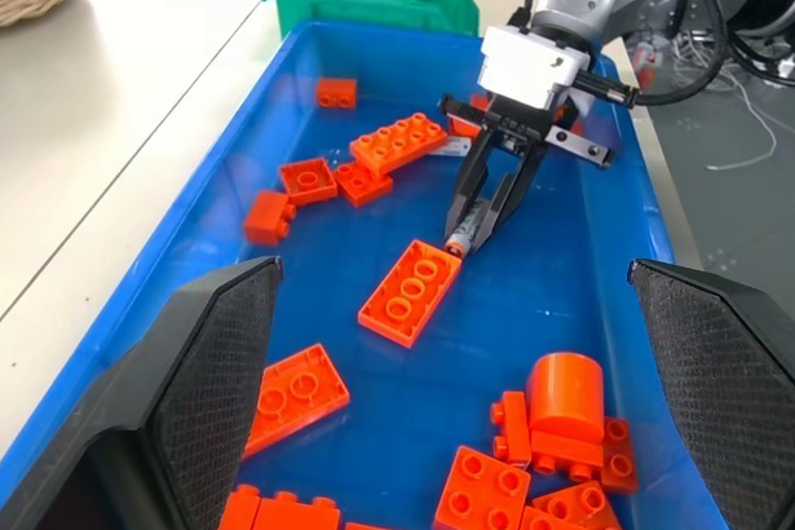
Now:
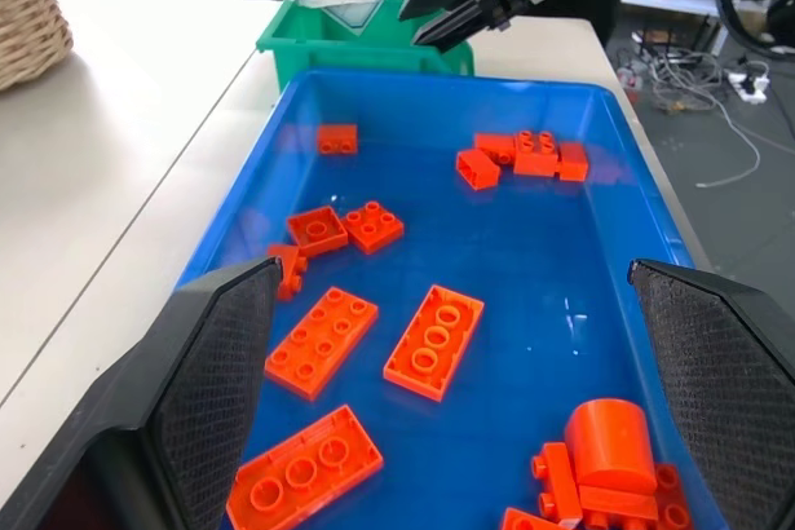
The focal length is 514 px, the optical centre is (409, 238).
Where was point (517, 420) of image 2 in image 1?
[482, 370]
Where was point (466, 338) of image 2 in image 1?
[440, 291]
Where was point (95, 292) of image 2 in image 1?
[90, 227]
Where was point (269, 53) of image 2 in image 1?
[272, 2]
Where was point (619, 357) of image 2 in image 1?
[589, 319]
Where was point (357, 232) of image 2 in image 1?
[347, 184]
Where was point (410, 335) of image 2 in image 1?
[387, 284]
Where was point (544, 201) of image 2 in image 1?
hidden
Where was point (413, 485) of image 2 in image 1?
[376, 421]
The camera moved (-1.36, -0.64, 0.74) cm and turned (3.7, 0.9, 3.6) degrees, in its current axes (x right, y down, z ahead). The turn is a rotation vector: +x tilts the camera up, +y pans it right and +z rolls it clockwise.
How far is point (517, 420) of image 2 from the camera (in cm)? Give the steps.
In image 1: (482, 370)
Lens distortion: small
Without the rotation = (482, 370) rotated by (-3.7, -0.9, -3.6) degrees = (484, 401)
Shift in x = 484 - 517 = -33 px
Pixels from centre = 484 - 409 = 75 px
Depth = (focal length * move right - pixels from centre * move ahead) / shift = (514 * (-1.36) - 75 * 0.74) / (-33) = (-699.04 - 55.5) / (-33) = -754.54 / (-33) = 22.9 cm
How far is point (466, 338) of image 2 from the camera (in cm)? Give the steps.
In image 1: (440, 291)
Lens distortion: small
Without the rotation = (440, 291) rotated by (-3.7, -0.9, -3.6) degrees = (436, 323)
Shift in x = 436 - 466 = -30 px
Pixels from centre = 436 - 409 = 27 px
Depth = (focal length * move right - pixels from centre * move ahead) / shift = (514 * (-1.36) - 27 * 0.74) / (-30) = (-699.04 - 19.98) / (-30) = -719.02 / (-30) = 24.0 cm
